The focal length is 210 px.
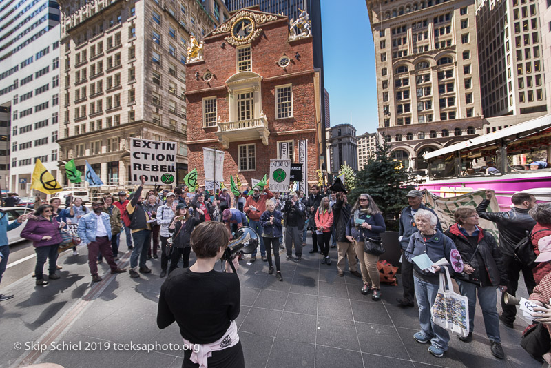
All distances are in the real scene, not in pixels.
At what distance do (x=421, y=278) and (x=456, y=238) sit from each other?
0.75 metres

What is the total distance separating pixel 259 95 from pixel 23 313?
1882 centimetres

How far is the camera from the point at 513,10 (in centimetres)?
4334

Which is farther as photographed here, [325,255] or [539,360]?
[325,255]

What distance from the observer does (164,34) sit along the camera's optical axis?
29.2m

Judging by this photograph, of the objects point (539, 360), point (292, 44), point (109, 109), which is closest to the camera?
point (539, 360)

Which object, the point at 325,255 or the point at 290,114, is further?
the point at 290,114

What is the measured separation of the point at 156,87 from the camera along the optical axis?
1102 inches

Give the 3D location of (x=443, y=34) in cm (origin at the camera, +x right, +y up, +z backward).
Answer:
(3544, 3153, -4412)

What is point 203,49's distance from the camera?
69.1ft

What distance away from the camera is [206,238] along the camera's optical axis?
1551 millimetres

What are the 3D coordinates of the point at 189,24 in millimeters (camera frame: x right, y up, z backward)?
(-13954, 25740, -33844)

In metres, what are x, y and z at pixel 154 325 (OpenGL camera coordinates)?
(-1.92, -2.24, -3.32)

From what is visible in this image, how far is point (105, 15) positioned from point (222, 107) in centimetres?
2617

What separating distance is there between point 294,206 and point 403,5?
65.7 metres

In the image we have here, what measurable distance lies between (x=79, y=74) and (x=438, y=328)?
152ft

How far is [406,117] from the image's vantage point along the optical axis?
45.2 m

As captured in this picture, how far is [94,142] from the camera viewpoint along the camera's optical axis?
28828mm

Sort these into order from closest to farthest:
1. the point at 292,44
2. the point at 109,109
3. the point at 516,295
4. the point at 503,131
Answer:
the point at 516,295
the point at 503,131
the point at 292,44
the point at 109,109

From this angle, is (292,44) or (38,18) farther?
(38,18)

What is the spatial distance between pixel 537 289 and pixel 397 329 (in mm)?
1776

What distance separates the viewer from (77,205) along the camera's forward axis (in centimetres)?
717

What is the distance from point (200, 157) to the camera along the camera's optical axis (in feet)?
66.9
